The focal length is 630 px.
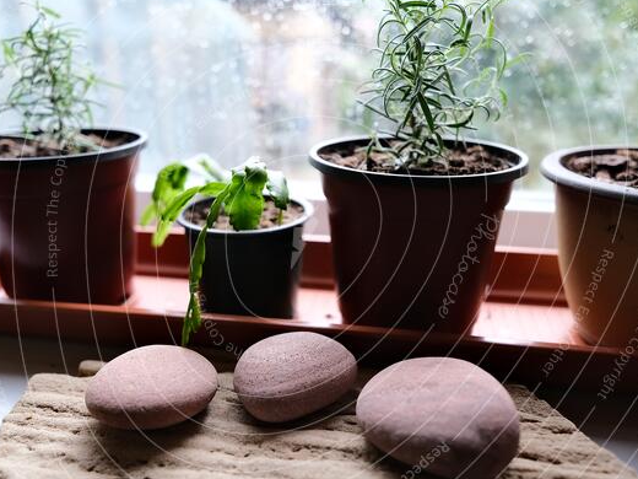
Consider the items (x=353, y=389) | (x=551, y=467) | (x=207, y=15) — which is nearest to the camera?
(x=551, y=467)

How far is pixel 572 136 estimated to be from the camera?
680 mm

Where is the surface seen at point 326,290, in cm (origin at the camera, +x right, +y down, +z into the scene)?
(1, 5, 66)

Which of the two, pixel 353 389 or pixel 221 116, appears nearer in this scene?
pixel 353 389

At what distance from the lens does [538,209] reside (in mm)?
684

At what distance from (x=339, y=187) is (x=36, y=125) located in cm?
36

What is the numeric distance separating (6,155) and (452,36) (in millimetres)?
451

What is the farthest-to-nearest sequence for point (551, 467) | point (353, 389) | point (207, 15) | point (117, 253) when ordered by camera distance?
1. point (207, 15)
2. point (117, 253)
3. point (353, 389)
4. point (551, 467)

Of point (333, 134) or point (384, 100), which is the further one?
point (333, 134)

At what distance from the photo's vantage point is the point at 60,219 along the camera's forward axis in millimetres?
540

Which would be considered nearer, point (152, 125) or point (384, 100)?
point (384, 100)

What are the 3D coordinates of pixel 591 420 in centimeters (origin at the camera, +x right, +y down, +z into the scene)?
(20, 13, 45)

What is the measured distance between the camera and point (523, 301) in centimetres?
62

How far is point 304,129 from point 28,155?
0.99ft

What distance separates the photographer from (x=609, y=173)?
50 cm

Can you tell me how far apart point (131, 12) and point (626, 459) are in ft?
2.18

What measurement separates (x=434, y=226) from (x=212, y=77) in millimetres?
384

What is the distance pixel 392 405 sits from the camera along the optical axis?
395 mm

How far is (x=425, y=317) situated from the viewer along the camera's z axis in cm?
50

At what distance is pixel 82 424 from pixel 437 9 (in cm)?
39

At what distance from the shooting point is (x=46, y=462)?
0.39 m

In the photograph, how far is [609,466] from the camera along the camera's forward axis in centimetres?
39

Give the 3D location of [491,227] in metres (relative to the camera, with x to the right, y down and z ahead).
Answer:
(0.13, -0.01, 0.49)
